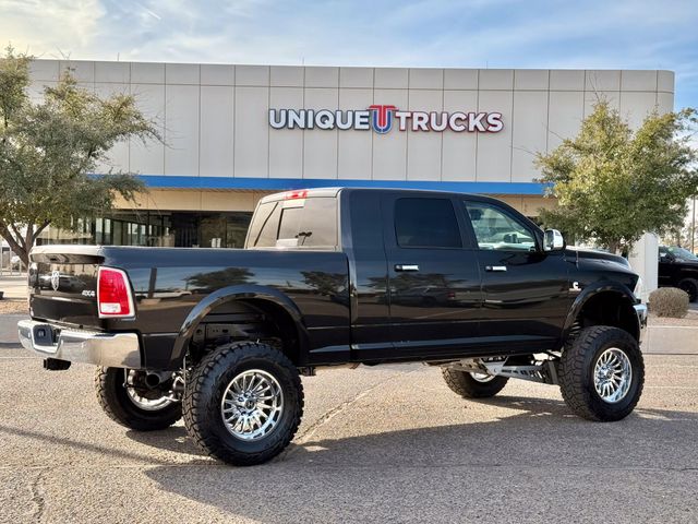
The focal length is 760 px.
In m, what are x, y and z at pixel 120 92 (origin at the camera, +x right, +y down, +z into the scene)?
(-9.16, -6.80, 30.41)

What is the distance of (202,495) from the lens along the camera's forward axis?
15.8 ft

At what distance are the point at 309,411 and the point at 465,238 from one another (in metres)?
2.33

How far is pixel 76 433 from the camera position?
6348mm

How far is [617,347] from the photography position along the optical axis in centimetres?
725

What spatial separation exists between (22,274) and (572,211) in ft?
97.1

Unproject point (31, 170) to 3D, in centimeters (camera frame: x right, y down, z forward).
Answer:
(-805, -231, 1922)

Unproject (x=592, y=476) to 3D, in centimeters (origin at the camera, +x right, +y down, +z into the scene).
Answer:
(169, 148, 525)

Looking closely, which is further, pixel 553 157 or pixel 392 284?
pixel 553 157

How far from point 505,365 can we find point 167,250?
372cm

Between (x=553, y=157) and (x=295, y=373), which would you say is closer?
(x=295, y=373)

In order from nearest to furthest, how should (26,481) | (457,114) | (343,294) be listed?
1. (26,481)
2. (343,294)
3. (457,114)

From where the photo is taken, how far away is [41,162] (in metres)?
19.6

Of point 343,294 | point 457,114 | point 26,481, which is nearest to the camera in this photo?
point 26,481

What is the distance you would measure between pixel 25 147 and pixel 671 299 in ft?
55.7

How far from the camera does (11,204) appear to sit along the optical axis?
19672 millimetres

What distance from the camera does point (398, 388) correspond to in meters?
8.88

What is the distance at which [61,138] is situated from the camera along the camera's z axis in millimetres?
19922

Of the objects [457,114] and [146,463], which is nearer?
[146,463]

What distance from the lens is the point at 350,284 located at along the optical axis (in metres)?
5.95

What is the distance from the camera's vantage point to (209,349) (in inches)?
239

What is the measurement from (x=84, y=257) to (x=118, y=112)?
20.2 meters

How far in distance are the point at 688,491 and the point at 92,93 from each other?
26.9 meters
